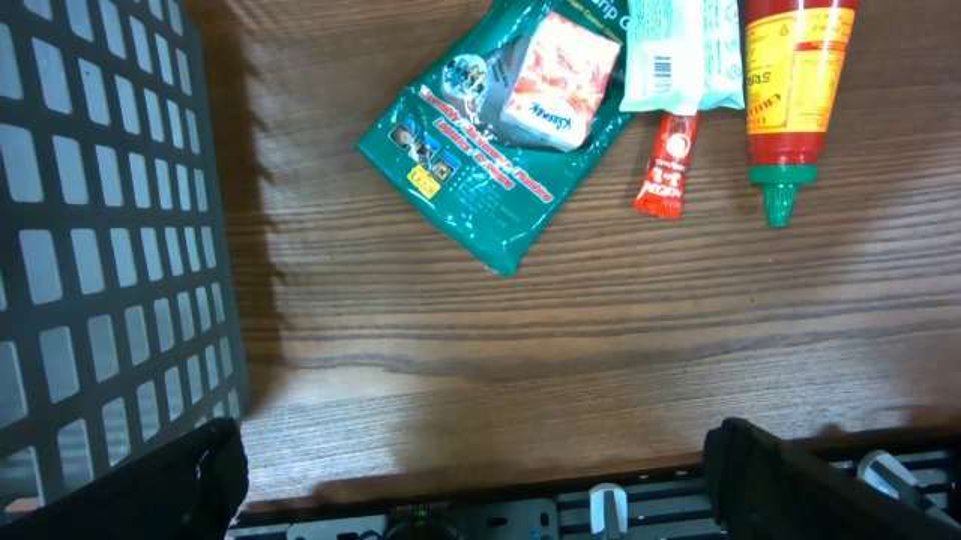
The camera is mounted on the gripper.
**Question:** If the image were rotated 180 degrees, which side would the green lid be on, right or left?
Options: left | right
**Answer:** left

**Question:** If the photo were rotated 180 degrees, which side of the green package would the green lid be on, left or right?
Options: left | right
**Answer:** left

